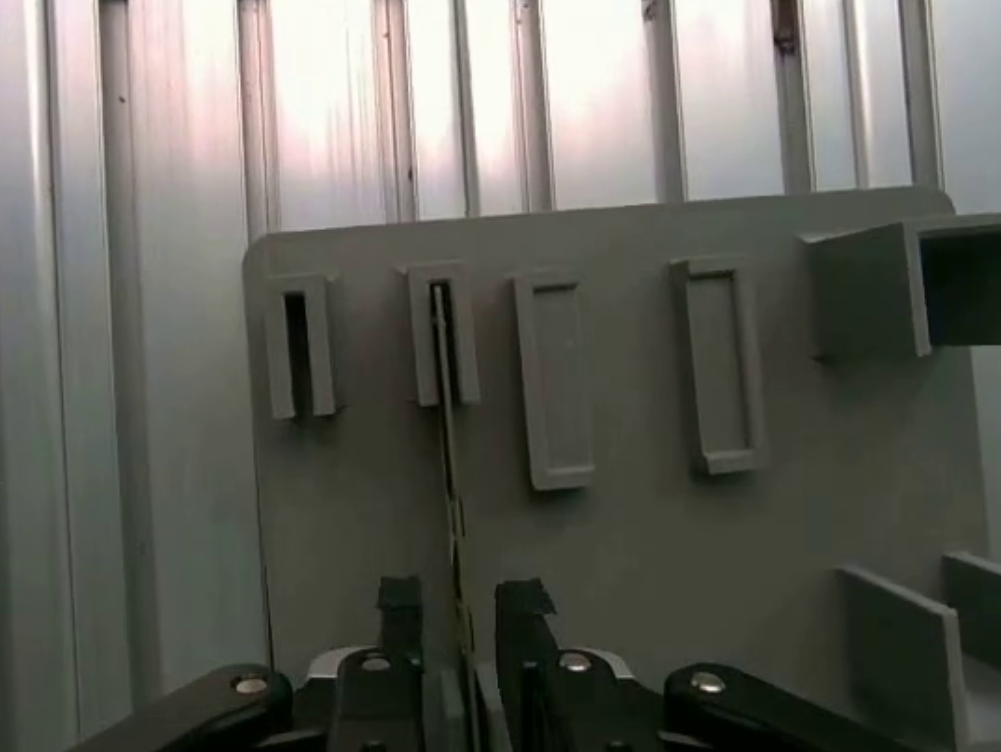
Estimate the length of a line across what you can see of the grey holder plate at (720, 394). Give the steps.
Physical span ≈ 20.8 cm
Edge pixels: (258, 470), (979, 470)
Apparent span = 979 - 258 = 721 px
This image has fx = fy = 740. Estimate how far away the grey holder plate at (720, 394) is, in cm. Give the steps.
Distance = focal length * physical span / apparent span = 740 * 20.8 / 721 = 21.3 cm
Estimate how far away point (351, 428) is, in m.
0.205
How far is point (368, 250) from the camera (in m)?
0.206
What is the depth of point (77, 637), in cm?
20.6
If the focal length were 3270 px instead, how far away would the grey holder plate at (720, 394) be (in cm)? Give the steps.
Distance = focal length * physical span / apparent span = 3270 * 20.8 / 721 = 94.3 cm
